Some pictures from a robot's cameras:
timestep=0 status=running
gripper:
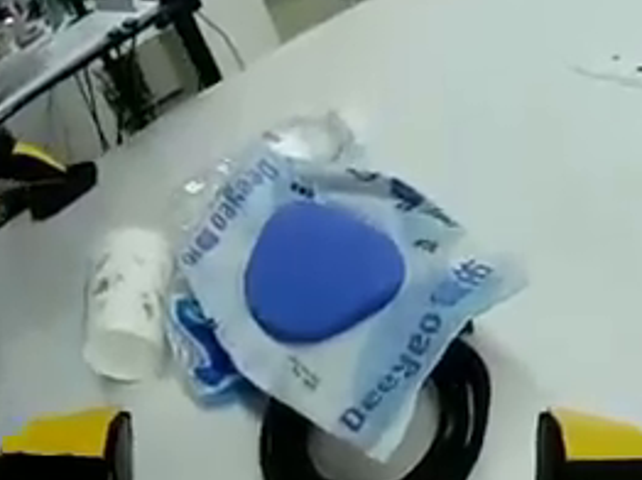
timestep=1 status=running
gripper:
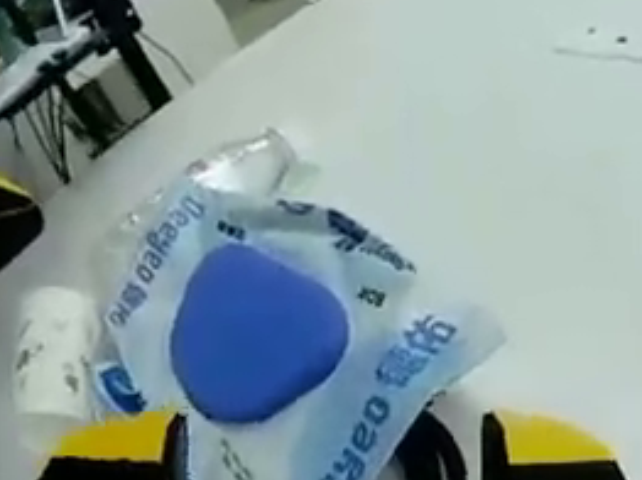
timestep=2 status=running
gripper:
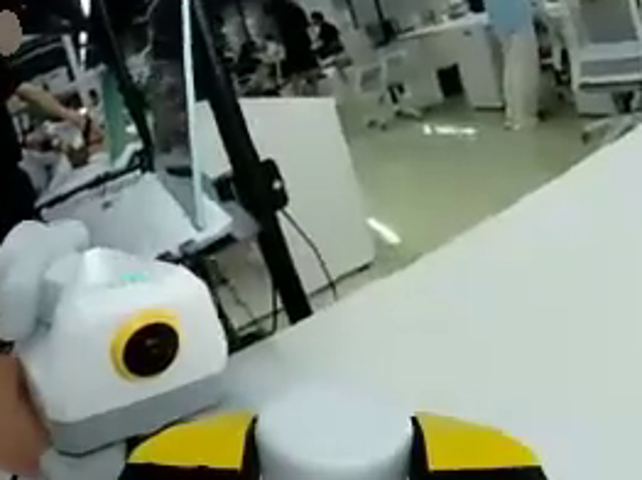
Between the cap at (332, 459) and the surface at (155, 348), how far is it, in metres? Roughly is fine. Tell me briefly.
It comes to 0.09 metres.
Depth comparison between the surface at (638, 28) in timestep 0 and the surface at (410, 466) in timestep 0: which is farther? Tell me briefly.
The farther one is the surface at (638, 28) in timestep 0.
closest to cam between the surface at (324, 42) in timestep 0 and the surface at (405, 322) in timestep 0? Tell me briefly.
Going with the surface at (405, 322) in timestep 0.
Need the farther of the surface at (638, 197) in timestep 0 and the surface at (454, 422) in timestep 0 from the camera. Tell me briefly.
Looks like the surface at (638, 197) in timestep 0.
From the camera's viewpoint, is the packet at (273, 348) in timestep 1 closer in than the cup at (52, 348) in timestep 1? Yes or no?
Yes.
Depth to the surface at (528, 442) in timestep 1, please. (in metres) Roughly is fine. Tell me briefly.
Approximately 0.09 metres.
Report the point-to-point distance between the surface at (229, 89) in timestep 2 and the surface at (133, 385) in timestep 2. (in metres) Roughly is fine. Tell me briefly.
The distance is about 0.47 metres.
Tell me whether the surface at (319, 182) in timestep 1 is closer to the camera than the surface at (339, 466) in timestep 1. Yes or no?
No.
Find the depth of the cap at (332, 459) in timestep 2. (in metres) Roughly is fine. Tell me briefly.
0.10 metres.
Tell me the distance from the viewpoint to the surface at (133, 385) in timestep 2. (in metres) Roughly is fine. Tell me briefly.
Roughly 0.17 metres.
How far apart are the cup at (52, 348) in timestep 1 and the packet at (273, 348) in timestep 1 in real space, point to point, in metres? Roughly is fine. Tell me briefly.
approx 0.14 metres
